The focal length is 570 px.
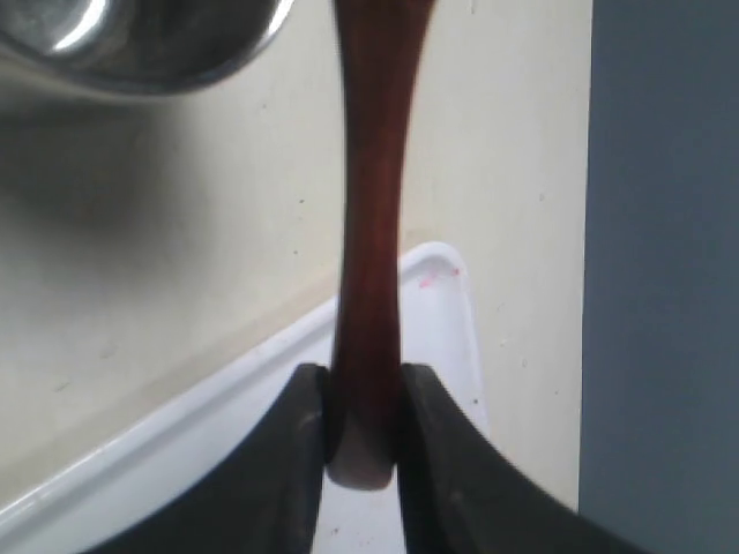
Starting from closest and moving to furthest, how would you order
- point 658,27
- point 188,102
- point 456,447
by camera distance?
point 456,447, point 188,102, point 658,27

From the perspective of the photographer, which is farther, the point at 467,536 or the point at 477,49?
the point at 477,49

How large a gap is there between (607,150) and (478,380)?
174 millimetres

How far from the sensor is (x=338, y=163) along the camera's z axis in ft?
0.70

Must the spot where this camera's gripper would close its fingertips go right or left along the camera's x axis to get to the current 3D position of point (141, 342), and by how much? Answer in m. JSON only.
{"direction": "left", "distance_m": 0.066}

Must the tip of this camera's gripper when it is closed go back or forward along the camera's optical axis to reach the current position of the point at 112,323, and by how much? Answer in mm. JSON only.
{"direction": "forward", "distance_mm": 41}

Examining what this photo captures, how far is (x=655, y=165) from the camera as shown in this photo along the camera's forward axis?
341mm

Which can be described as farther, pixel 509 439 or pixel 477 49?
pixel 509 439

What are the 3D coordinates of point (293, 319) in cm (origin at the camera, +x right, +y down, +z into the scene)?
(-2.7, 2.4, 20.5)

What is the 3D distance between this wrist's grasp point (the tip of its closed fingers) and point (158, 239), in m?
0.08

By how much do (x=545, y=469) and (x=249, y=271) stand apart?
282mm

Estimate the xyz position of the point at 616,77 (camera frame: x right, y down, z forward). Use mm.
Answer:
(149, -105, 345)

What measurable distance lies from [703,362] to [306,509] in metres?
0.35

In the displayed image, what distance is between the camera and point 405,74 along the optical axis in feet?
0.27

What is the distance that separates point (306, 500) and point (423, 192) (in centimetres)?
18.5

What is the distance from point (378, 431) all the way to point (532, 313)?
25.3cm

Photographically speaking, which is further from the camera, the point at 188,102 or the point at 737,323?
the point at 737,323

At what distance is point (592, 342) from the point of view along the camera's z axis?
395mm

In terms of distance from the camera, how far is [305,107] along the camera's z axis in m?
0.20

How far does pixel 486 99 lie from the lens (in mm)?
276

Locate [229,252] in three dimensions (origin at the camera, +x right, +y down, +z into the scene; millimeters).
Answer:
(-45, 0, 185)

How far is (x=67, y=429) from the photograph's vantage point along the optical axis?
0.15 m

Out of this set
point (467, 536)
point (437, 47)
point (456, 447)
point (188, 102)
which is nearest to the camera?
point (467, 536)

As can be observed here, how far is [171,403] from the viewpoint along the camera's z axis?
16.8 centimetres

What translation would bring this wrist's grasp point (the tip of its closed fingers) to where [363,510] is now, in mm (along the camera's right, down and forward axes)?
(-2, 80, 129)

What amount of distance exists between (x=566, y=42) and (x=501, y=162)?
91mm

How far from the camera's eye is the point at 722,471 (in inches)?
14.38
